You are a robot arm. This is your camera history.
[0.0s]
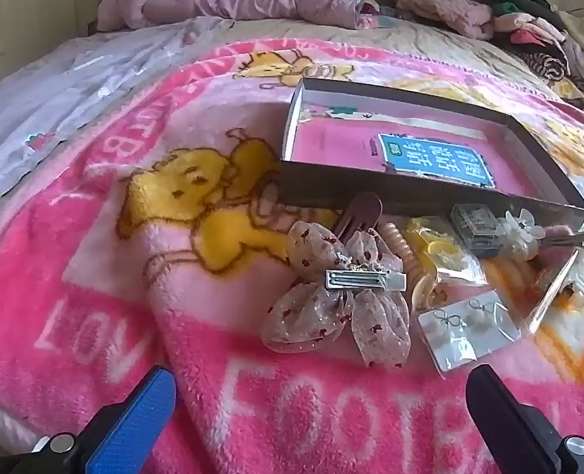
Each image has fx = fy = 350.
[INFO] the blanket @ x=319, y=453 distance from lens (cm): 15.7
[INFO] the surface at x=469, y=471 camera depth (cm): 14.5
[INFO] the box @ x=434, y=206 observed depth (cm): 27.3
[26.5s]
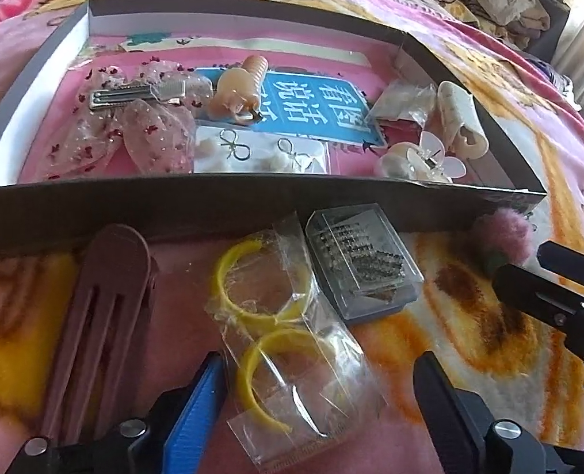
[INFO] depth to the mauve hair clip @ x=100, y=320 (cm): 10.4
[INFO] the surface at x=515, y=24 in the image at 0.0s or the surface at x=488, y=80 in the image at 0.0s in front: surface at x=488, y=80 in the image at 0.0s
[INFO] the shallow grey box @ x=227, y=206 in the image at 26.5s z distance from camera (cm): 12.8
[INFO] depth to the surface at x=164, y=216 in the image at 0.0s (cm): 25.7
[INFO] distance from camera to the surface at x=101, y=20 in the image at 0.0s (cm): 124.6
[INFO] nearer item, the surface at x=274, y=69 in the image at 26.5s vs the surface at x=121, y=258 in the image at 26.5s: surface at x=121, y=258 in the image at 26.5s
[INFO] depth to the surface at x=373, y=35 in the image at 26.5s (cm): 30.0
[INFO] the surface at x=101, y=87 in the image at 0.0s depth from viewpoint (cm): 54.1
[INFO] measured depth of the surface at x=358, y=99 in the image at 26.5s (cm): 24.5
